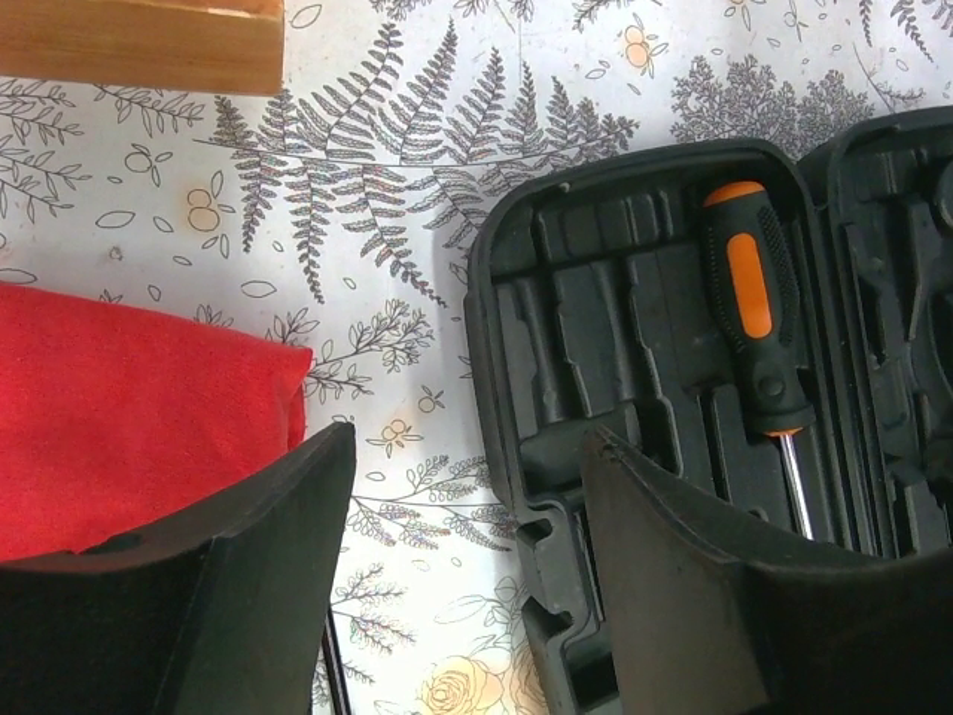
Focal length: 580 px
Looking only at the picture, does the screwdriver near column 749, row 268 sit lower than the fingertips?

No.

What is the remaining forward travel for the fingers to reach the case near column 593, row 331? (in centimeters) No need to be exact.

In the gripper's forward direction, the gap from the tips to the case near column 593, row 331 measures 6 centimeters.

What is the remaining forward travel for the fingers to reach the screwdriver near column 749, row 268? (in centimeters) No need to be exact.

In the gripper's forward direction, the gap from the tips to the screwdriver near column 749, row 268 measures 8 centimeters.

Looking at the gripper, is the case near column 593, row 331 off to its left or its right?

Relative to my fingers, the case near column 593, row 331 is on my right.

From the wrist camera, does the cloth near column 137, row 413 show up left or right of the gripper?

The cloth near column 137, row 413 is positioned to the gripper's left.

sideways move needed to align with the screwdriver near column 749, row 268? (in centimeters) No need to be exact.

Relative to the jaws, the side-to-side position of the screwdriver near column 749, row 268 is 10 centimeters right.

